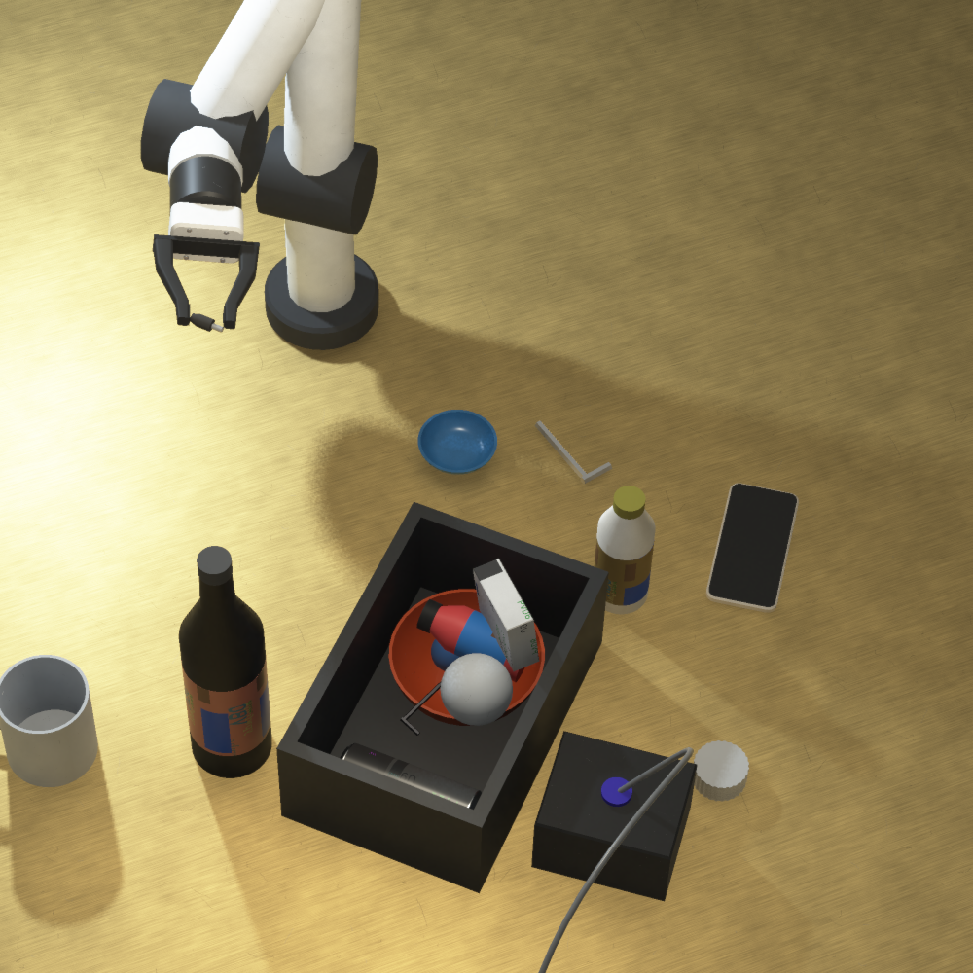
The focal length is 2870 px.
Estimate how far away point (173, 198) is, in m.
2.68
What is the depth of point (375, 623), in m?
2.70
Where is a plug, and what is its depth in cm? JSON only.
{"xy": [205, 323], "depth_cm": 257.7}
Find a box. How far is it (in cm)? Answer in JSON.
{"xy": [506, 615], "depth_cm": 262.1}
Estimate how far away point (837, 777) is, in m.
2.70
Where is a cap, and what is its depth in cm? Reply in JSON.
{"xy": [721, 771], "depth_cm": 267.6}
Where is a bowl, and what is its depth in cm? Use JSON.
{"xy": [457, 442], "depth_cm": 292.5}
